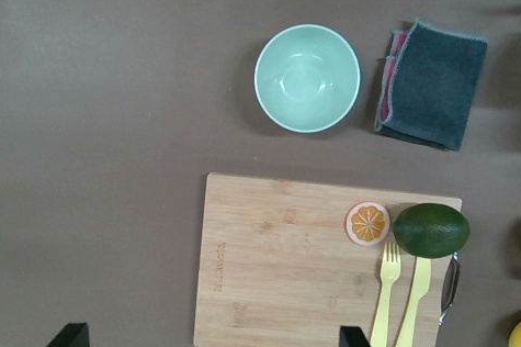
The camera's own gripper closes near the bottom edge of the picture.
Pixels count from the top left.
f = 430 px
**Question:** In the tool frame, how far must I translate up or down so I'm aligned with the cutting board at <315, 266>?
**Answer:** 9.6 cm down

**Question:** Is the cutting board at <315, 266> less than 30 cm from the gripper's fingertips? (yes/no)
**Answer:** no

